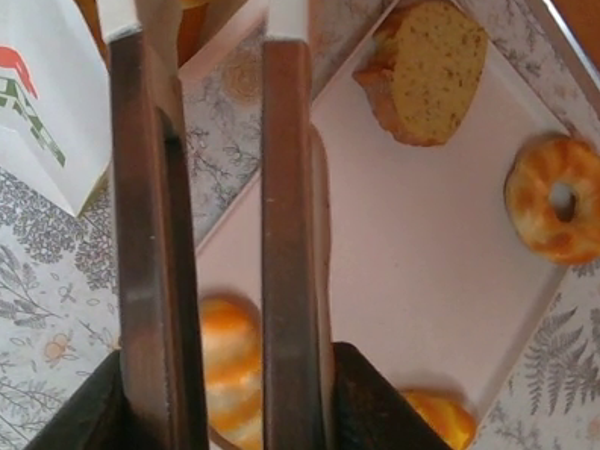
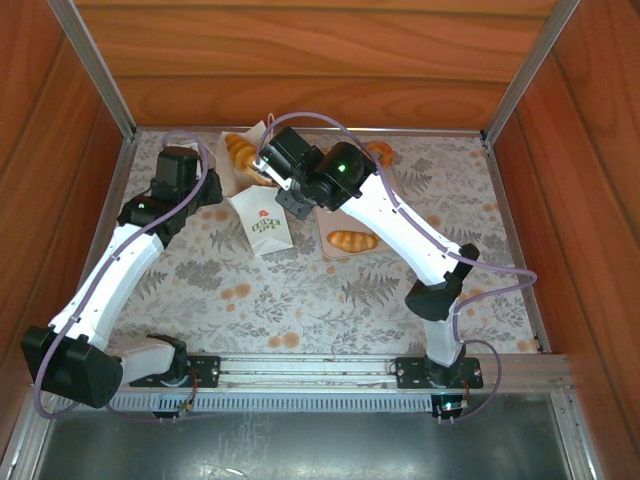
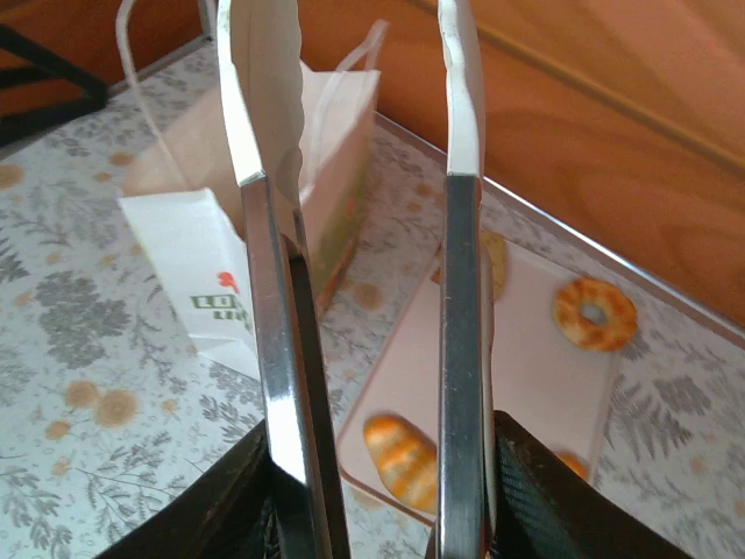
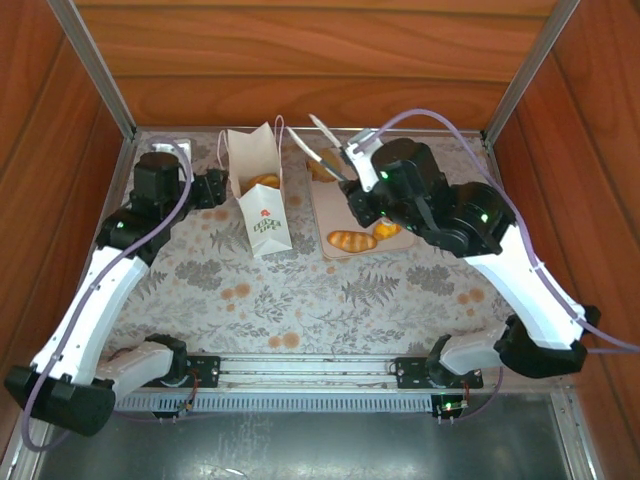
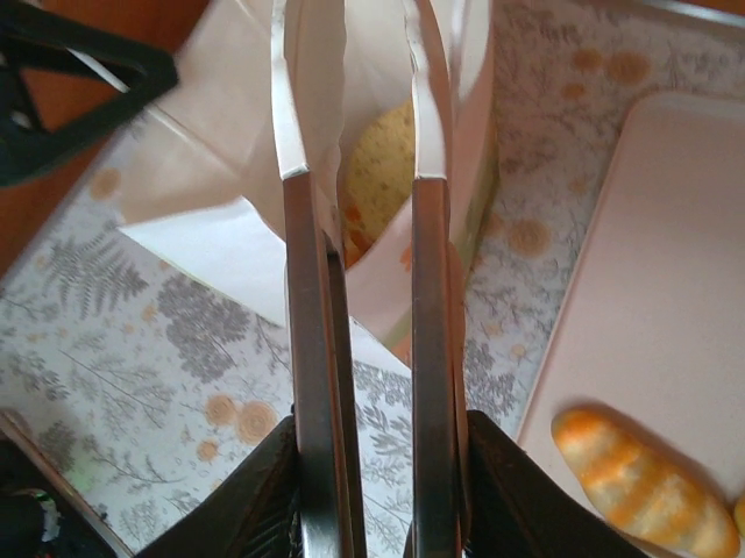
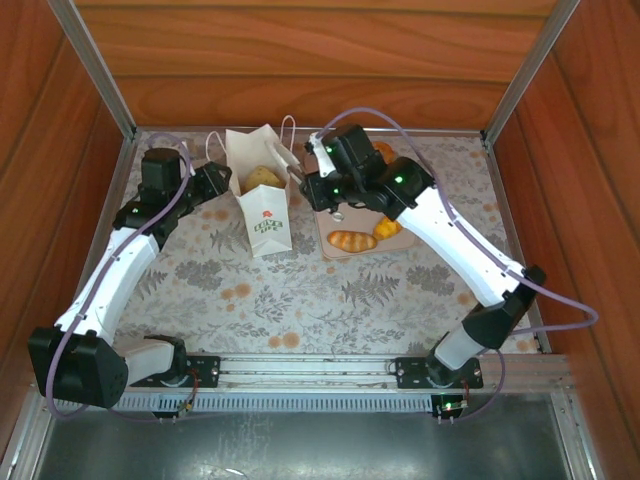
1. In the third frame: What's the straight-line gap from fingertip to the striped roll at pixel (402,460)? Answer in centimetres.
38.0
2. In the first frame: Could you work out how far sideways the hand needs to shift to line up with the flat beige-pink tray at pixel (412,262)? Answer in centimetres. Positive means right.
14.8
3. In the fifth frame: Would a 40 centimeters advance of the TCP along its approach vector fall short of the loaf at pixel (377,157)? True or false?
False.
